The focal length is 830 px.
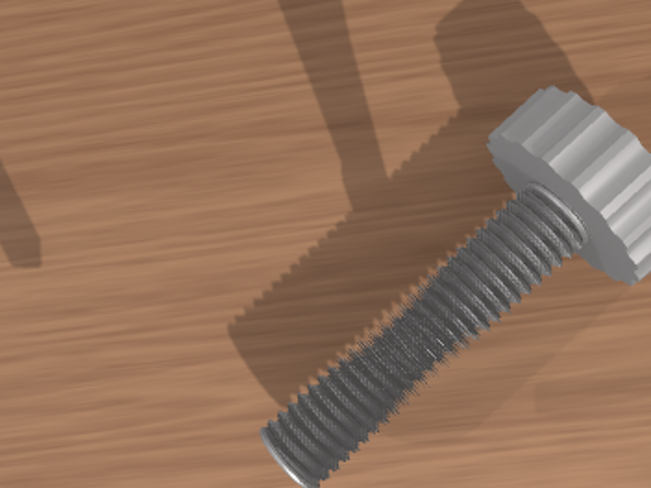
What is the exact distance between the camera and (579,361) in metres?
0.22

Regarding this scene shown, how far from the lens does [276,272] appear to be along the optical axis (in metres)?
0.22

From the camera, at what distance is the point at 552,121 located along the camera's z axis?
182 millimetres

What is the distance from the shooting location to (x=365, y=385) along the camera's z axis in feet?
0.62

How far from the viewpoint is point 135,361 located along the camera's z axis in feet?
0.74

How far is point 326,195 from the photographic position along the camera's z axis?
0.737 ft

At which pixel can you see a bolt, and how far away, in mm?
(553,215), 189 mm

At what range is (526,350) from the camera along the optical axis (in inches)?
8.63

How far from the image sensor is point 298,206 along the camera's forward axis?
225 millimetres
